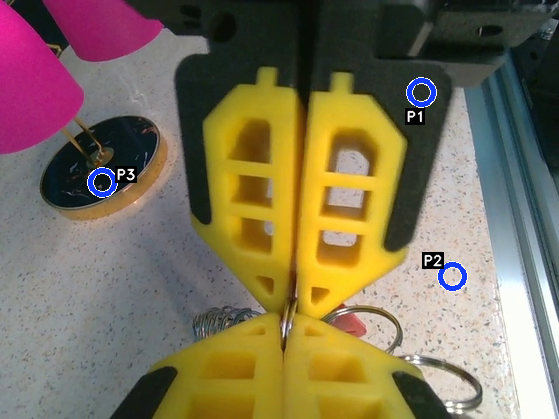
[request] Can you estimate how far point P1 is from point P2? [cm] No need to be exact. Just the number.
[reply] 24
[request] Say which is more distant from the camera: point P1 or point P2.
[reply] point P2
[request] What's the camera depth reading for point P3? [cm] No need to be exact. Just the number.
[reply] 38
